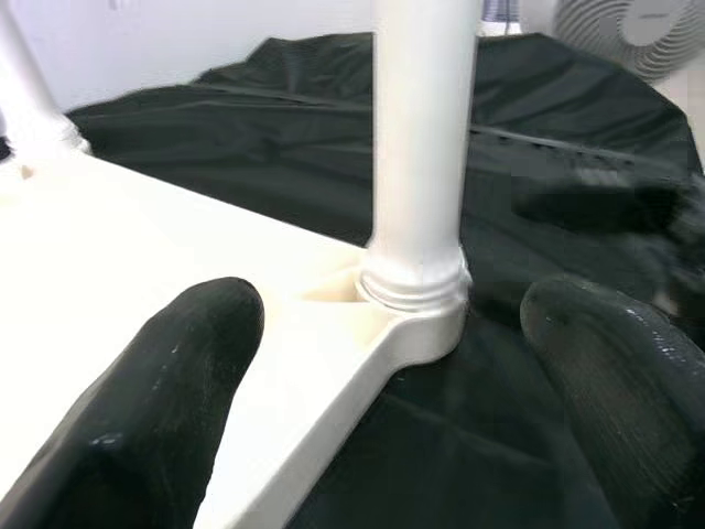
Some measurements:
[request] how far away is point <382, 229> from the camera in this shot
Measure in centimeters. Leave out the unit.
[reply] 19.4
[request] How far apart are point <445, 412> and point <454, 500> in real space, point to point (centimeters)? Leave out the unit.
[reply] 3.9
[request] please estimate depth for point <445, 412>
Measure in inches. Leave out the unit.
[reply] 8.1
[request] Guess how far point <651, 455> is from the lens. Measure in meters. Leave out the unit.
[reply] 0.062
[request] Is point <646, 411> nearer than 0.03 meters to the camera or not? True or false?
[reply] False
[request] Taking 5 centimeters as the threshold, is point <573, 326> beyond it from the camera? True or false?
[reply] True
